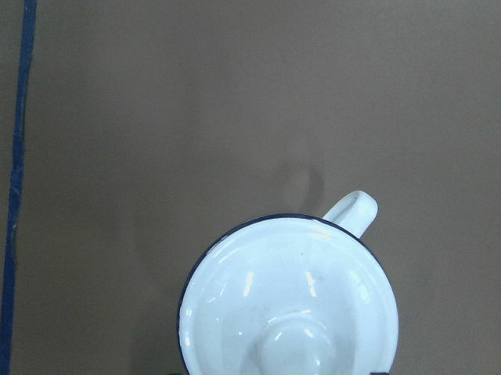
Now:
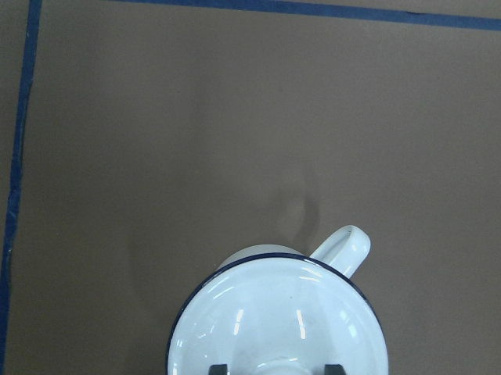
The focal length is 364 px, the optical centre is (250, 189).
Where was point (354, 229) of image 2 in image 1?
[360, 193]
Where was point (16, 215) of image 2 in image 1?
[19, 191]
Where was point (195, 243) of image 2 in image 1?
[200, 216]
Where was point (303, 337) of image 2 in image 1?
[314, 295]
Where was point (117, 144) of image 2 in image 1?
[120, 117]
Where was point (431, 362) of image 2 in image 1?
[437, 330]
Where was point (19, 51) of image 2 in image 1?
[17, 24]
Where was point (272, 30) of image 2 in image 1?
[274, 0]
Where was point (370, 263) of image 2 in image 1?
[375, 233]
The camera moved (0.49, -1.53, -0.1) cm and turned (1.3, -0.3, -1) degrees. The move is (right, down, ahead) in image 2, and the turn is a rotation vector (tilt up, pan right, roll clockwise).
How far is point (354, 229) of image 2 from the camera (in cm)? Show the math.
In image 1: (360, 193)
Lens distortion: small
With the camera's turn undone = (360, 193) rotated by (-1.3, 0.3, 1) degrees = (362, 203)
Parallax in y = 203 - 229 = -26 px
Pixels from centre = 203 - 189 = 14 px
Depth = (focal length · move down - pixels from centre · move ahead) / parallax = (364 · (-1.53) - 14 · (-0.1)) / (-26) = (-556.92 - (-1.4)) / (-26) = -555.52 / (-26) = 21.4 cm
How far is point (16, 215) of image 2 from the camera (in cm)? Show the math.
In image 1: (19, 191)
Lens distortion: small
With the camera's turn undone = (19, 191) rotated by (-1.3, 0.3, 1) degrees = (22, 195)
Parallax in y = 195 - 215 = -20 px
Pixels from centre = 195 - 189 = 6 px
Depth = (focal length · move down - pixels from centre · move ahead) / parallax = (364 · (-1.53) - 6 · (-0.1)) / (-20) = (-556.92 - (-0.6)) / (-20) = -556.32 / (-20) = 27.8 cm
